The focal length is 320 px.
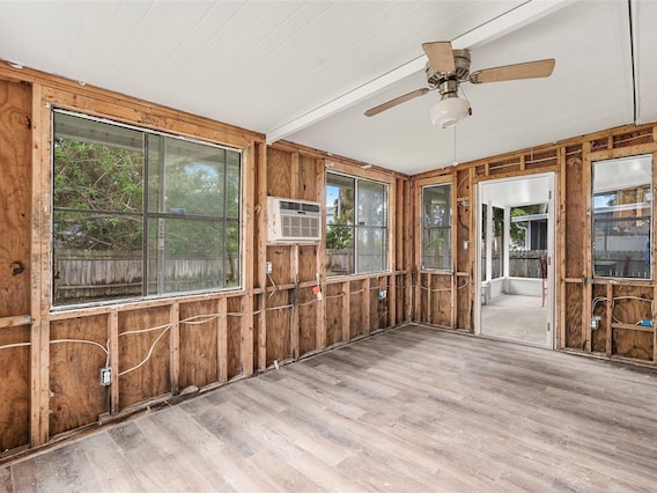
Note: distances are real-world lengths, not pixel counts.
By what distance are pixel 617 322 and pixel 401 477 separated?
3593mm

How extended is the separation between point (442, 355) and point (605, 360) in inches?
74.0

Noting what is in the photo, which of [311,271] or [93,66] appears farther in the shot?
[311,271]

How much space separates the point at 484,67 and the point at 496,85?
0.30 metres

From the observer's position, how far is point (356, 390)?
3158 millimetres

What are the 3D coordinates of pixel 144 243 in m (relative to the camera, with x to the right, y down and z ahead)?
(-1.64, -0.03, 2.91)

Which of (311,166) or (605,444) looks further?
(311,166)

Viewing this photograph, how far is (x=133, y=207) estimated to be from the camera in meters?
2.84

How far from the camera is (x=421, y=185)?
574cm

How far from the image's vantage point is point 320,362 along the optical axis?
3928 mm

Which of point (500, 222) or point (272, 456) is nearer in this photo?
point (272, 456)

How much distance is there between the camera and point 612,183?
3880mm

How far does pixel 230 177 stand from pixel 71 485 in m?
2.71

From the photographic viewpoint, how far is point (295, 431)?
2.48m

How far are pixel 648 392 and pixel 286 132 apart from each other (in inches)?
169

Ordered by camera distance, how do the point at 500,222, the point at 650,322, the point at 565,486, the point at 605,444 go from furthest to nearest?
the point at 500,222 > the point at 650,322 > the point at 605,444 > the point at 565,486

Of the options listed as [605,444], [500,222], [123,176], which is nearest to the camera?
[605,444]

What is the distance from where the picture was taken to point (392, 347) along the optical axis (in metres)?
4.45

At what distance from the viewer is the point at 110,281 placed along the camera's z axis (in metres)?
2.75

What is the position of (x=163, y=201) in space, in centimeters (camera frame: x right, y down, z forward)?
(-152, -41, 300)

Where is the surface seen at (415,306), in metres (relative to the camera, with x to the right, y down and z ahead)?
(1.58, 1.07, 5.80)

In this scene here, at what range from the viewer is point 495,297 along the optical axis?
841 centimetres

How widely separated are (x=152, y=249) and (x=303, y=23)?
2.25m
